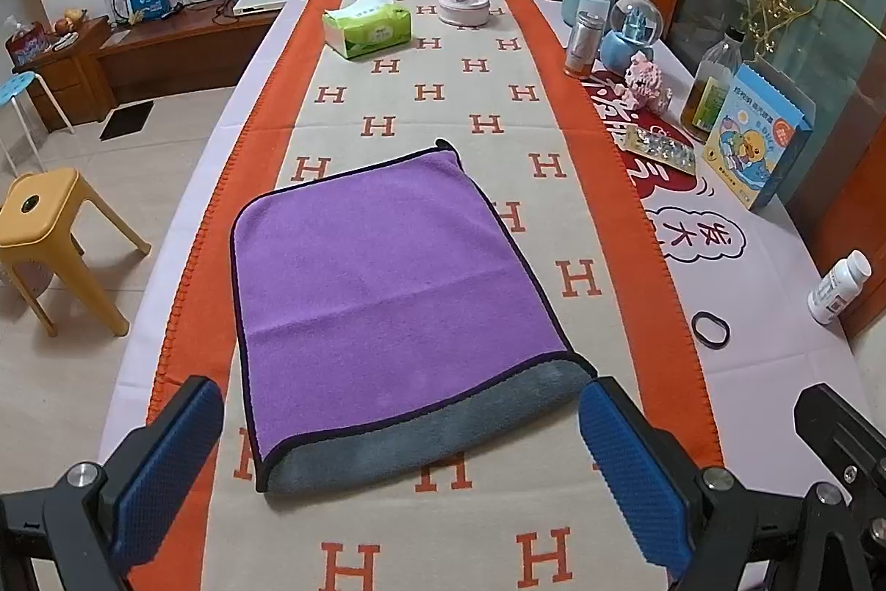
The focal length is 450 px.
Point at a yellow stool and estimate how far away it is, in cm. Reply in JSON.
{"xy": [33, 227], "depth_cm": 93.1}
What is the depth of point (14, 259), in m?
0.955
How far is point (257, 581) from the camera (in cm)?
27.3
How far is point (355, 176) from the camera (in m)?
0.532
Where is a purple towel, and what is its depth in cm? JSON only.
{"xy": [400, 337], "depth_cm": 40.5}
